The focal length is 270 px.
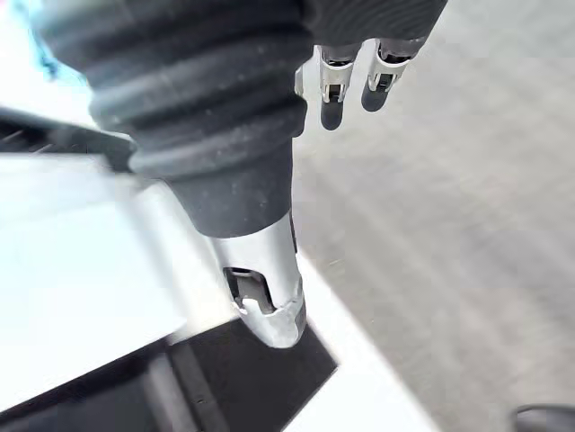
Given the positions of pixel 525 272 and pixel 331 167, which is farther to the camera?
pixel 331 167

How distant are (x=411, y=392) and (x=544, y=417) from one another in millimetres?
187

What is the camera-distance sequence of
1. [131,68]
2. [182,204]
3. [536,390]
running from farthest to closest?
1. [536,390]
2. [182,204]
3. [131,68]

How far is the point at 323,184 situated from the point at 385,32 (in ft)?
1.71

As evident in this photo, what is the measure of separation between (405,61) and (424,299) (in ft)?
1.51

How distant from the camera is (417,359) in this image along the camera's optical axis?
0.48 m

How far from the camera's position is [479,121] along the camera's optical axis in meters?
0.46

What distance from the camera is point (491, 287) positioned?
438mm

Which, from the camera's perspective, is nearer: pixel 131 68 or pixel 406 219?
pixel 131 68

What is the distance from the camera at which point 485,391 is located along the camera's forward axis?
43.1cm

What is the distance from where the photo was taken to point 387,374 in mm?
507

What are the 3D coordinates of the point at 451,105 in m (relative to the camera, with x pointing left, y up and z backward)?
(-0.299, 0.211, -0.479)

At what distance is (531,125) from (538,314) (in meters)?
0.29

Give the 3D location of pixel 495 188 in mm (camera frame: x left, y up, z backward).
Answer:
(-346, 60, -440)

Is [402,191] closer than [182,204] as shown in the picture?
No

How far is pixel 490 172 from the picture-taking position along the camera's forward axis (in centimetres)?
44.5

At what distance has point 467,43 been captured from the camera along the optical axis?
1.549 ft

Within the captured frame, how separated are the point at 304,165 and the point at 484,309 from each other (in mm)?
429

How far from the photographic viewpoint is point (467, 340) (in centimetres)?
45.1

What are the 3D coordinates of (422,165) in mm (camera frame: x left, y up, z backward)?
(-257, 110, -496)

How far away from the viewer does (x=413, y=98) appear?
511 millimetres

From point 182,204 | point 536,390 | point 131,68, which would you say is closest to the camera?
point 131,68

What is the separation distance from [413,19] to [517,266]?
49.5 cm
